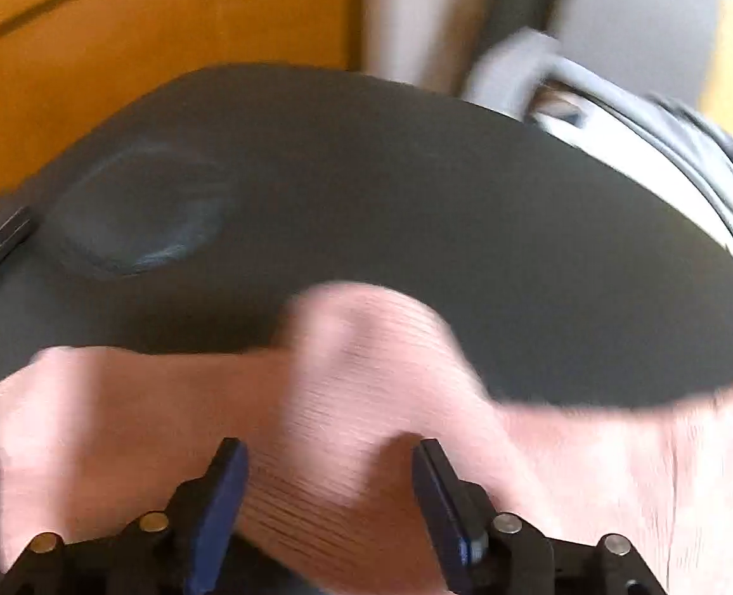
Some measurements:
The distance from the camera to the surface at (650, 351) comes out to 15.1 centimeters.
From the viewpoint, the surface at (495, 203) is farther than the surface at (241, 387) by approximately 7.4 centimeters.
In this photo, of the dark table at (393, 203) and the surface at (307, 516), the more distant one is the dark table at (393, 203).
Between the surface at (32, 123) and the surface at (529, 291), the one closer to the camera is the surface at (529, 291).
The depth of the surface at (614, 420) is 13.0 centimeters.
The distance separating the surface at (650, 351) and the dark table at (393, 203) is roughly 15.0 centimeters.
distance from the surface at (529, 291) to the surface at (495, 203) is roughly 6.0 centimeters
